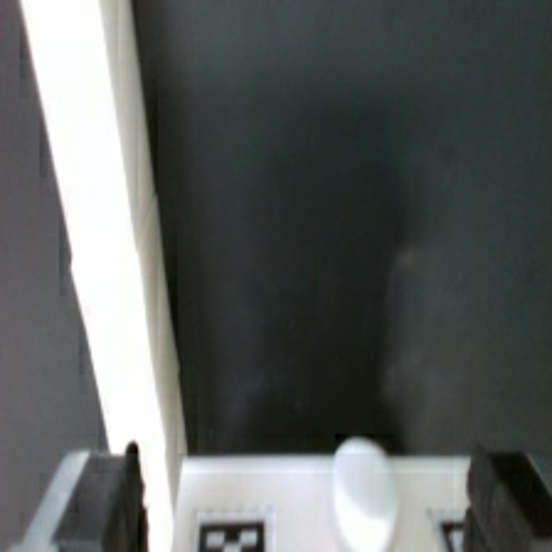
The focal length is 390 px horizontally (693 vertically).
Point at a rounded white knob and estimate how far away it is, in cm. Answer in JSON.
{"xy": [365, 494], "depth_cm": 10.7}
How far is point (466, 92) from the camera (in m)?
0.15
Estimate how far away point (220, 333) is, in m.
0.18
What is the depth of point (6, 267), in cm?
16.1
